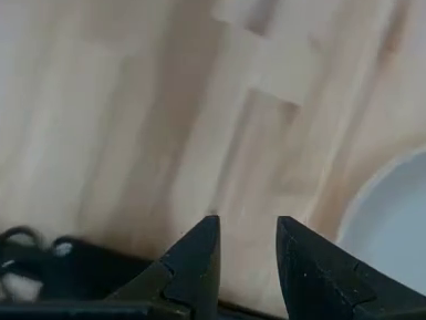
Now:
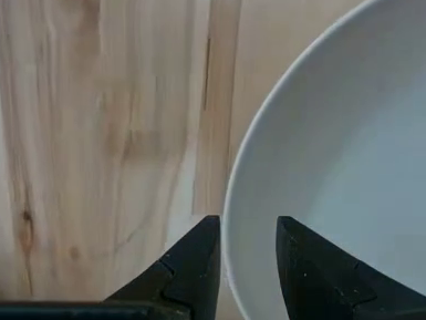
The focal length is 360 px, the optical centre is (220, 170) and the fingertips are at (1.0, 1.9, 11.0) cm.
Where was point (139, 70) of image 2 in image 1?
[304, 149]
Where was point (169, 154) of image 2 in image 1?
[304, 194]
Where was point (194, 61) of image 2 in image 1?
[332, 149]
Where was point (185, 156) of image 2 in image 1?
[312, 197]
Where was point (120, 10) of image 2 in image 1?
[303, 120]
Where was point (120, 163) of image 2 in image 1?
[277, 194]
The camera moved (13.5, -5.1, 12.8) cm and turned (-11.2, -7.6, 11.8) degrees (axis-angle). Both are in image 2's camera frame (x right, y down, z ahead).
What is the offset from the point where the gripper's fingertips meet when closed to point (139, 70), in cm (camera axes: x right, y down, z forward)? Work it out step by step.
Same point in image 1: (304, 149)
Lens distortion: small
With the camera's turn undone = (304, 149) rotated by (11.2, 7.6, -11.8) degrees = (346, 51)
Disparity in x = 346 - 139 = 207 px
Pixels from centre = 346 - 220 = 126 px
Depth = (focal length · move right - pixels from centre · move ahead) / disparity = (360 · 13.5 - 126 · 12.8) / 207 = (4860 - 1612.8) / 207 = 3247.2 / 207 = 15.7 cm
Right of the camera = (x - centre x) · depth / focal length = (139 - 220) · 15.7 / 360 = -3.5 cm
Down from the camera = (y - centre y) · depth / focal length = (70 - 170) · 15.7 / 360 = -4.4 cm
From the fingertips = (right, down, depth) - fingertips = (-3.5, -4.4, 15.7) - (1.0, 1.9, 11.0) = (-4.5, -6.3, 4.7) cm
Between the fingers? no
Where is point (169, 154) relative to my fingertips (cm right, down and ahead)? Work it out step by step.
Same point in image 1: (304, 194)
Lens distortion: small
With the camera's turn undone = (304, 194) rotated by (11.2, 7.6, -11.8) degrees = (353, 99)
Disparity in x = 353 - 169 = 184 px
Pixels from centre = 353 - 220 = 133 px
Depth = (focal length · move right - pixels from centre · move ahead) / disparity = (360 · 13.5 - 133 · 12.8) / 184 = (4860 - 1702.4) / 184 = 3157.6 / 184 = 17.2 cm
Right of the camera = (x - centre x) · depth / focal length = (169 - 220) · 17.2 / 360 = -2.4 cm
Down from the camera = (y - centre y) · depth / focal length = (154 - 170) · 17.2 / 360 = -0.8 cm
From the fingertips = (right, down, depth) - fingertips = (-2.4, -0.8, 17.2) - (1.0, 1.9, 11.0) = (-3.4, -2.7, 6.2) cm
Between the fingers? no
